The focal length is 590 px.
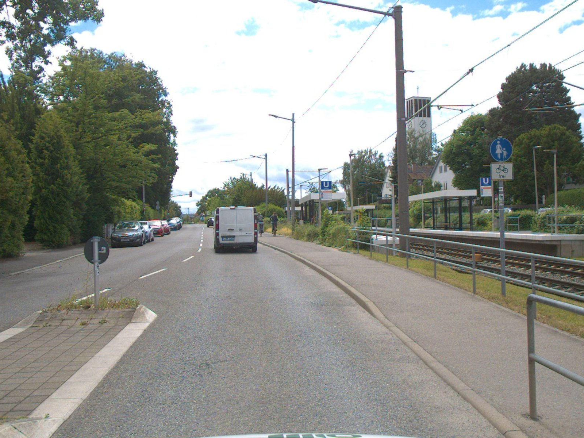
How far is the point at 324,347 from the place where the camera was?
6962 mm

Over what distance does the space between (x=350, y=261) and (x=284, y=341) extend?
11.1m

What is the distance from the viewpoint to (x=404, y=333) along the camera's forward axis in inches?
301

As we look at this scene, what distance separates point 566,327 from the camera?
797 cm

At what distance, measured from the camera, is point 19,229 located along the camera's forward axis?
2449 cm

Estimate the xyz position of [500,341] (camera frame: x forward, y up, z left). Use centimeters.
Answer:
(711, -140, -250)

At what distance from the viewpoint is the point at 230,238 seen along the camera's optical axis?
977 inches

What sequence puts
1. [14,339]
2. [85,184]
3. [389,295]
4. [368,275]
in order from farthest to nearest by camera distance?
[85,184], [368,275], [389,295], [14,339]

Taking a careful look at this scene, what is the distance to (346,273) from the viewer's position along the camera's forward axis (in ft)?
47.6

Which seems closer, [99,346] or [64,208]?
[99,346]

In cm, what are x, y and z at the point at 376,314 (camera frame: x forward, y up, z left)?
(926, -142, -132)

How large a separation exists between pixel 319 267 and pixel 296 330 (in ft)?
28.2

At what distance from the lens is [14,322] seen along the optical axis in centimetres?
883

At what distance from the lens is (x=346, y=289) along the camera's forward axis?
39.1 feet

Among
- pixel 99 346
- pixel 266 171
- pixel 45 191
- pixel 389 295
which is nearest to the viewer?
pixel 99 346

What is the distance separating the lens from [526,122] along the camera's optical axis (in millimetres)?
66310

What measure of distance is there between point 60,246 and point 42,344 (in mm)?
27014

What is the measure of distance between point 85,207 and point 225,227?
582 inches

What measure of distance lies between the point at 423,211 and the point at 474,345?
49996mm

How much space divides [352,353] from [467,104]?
56.8 feet

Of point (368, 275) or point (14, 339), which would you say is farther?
point (368, 275)

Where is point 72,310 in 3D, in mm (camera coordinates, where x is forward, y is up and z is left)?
(8806, -1311, 3292)

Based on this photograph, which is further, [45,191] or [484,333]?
[45,191]
